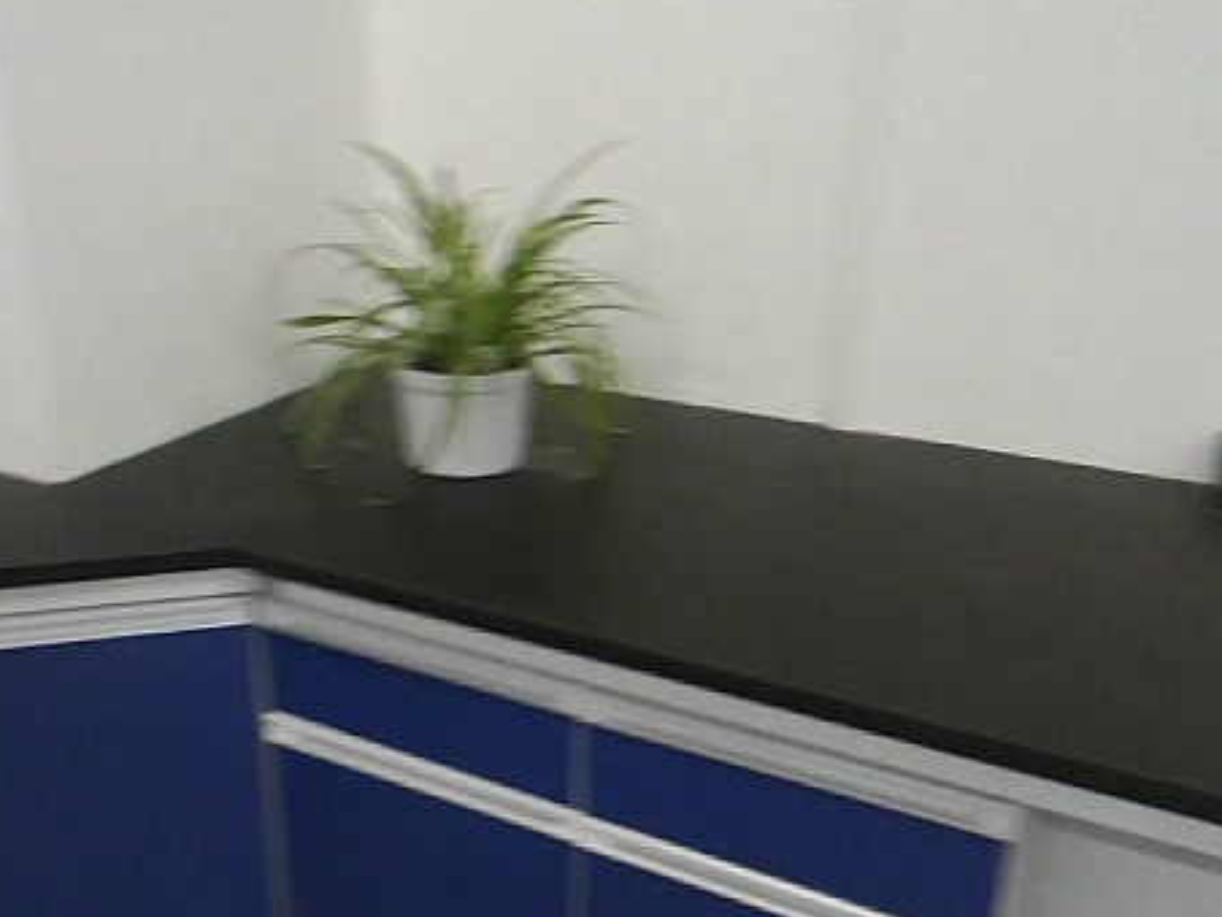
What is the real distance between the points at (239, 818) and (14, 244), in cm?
69.8
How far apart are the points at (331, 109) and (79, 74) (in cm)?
43.9
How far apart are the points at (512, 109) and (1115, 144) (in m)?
0.782
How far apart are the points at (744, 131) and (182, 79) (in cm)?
70.3
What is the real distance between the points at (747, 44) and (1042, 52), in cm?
35.5
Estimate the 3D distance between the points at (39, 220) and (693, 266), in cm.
84.3
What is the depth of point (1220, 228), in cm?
145.4
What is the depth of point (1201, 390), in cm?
153.6
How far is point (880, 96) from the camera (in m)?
1.609
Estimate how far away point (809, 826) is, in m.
1.202
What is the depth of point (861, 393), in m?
1.731
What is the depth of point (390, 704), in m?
1.428
